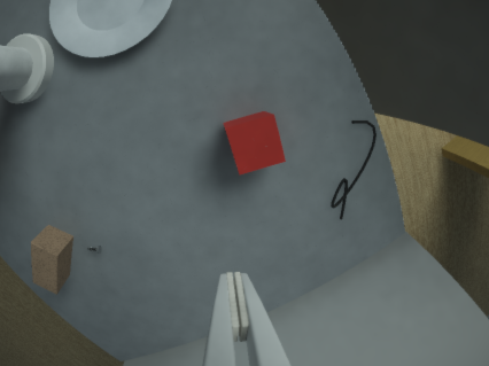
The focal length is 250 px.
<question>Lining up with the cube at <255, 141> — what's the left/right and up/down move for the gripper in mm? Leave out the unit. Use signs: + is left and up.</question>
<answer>[-34, 32]</answer>
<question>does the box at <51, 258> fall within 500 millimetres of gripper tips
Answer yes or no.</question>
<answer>Yes.</answer>
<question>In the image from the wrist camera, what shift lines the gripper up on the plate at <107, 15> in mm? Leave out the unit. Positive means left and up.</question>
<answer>[120, 176]</answer>
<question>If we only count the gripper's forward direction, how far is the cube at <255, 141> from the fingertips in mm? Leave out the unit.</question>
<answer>147</answer>
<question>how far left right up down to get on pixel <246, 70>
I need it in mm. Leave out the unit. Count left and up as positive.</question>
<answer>[-31, 103]</answer>
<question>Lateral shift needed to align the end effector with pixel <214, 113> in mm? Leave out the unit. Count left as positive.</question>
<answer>3</answer>
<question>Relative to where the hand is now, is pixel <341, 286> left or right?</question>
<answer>right</answer>
